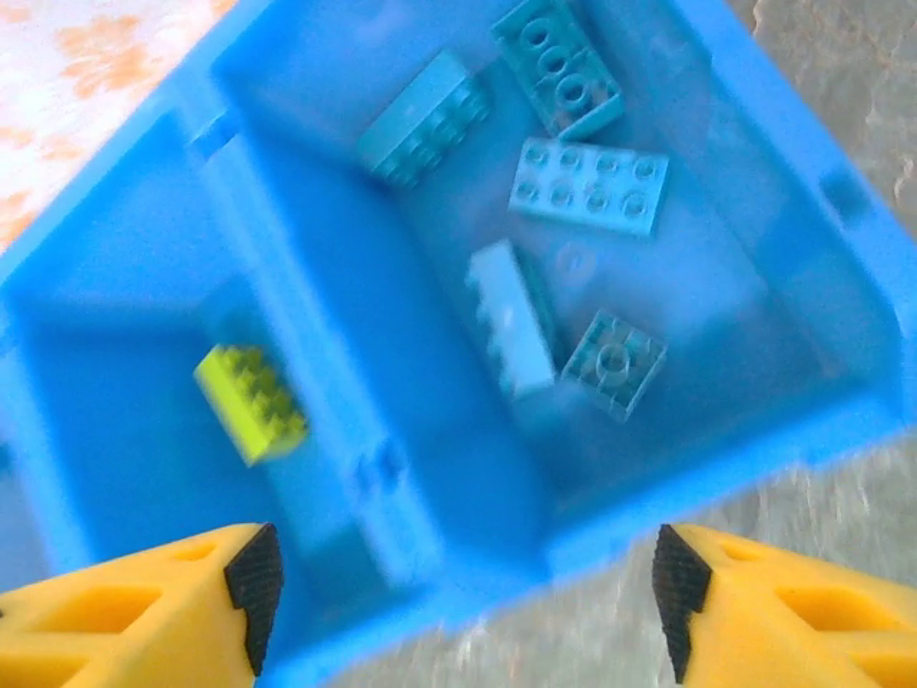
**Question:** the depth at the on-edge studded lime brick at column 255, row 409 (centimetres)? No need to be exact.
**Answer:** The on-edge studded lime brick at column 255, row 409 lies at roughly 30cm from the camera.

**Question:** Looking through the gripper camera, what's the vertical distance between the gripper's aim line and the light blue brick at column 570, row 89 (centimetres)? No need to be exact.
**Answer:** Viewed through the wrist-mounted camera, the light blue brick at column 570, row 89 is displaced vertically from the gripper's boresight by 6cm up.

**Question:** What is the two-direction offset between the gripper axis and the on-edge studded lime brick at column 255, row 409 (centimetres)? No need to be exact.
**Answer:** The sideways and vertical offset from the gripper's axis to the on-edge studded lime brick at column 255, row 409 is 11cm left and 9cm down.

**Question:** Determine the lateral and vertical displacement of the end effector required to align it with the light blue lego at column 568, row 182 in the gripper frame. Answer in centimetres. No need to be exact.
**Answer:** The alignment correction needed for the light blue lego at column 568, row 182 in the gripper's frame is 5cm right and 3cm up.

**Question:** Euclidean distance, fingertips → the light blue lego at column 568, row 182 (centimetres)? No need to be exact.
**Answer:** From the end effector fingertips to the light blue lego at column 568, row 182 it is 19cm.

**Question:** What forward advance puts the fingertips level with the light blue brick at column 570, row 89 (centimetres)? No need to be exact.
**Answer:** The along-axis distance from the fingertips to the light blue brick at column 570, row 89 works out to 20cm.

